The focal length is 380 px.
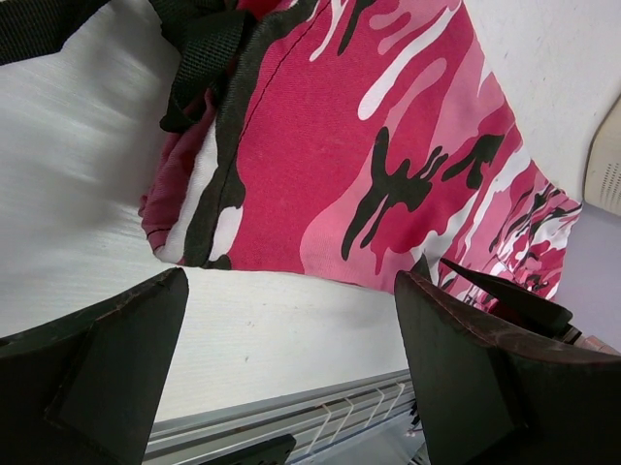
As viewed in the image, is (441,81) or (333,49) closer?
(333,49)

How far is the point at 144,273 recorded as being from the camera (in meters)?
0.179

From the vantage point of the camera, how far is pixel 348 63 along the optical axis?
0.190m

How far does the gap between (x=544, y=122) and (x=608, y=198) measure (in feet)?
1.575

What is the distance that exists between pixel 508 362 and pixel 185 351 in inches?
7.72

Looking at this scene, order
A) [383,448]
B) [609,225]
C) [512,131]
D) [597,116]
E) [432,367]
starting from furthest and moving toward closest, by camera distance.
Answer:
[609,225], [383,448], [597,116], [512,131], [432,367]

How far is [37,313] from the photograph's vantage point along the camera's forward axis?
15.4cm

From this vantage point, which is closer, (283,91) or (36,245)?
(36,245)

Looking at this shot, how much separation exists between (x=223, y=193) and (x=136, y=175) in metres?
0.036

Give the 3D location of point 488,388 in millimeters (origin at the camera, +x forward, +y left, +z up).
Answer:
(73, -36, -30)

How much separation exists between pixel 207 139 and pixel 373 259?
205 millimetres

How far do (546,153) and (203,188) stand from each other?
0.540 meters

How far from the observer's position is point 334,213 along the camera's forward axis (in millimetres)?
246

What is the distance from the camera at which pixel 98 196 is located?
0.148m

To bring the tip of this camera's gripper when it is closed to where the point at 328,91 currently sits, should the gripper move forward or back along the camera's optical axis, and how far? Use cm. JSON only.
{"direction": "forward", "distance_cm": 4.1}

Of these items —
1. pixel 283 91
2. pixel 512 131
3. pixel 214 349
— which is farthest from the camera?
pixel 512 131

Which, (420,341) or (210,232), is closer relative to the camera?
(420,341)

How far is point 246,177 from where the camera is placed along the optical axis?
169 millimetres

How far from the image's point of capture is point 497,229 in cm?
48.8

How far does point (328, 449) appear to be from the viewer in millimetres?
497

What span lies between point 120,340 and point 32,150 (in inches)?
3.00

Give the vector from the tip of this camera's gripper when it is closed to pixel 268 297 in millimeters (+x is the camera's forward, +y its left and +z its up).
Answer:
(104, 18, -24)

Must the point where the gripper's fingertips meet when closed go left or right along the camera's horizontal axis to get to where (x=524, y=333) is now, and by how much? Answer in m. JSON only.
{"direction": "right", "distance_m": 0.055}

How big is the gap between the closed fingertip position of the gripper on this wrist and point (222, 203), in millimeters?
41

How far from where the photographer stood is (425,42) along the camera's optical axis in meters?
0.218

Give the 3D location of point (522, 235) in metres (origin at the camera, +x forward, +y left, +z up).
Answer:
(0.585, -0.339, 0.000)

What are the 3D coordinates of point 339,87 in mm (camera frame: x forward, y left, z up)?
(194, -18, 76)
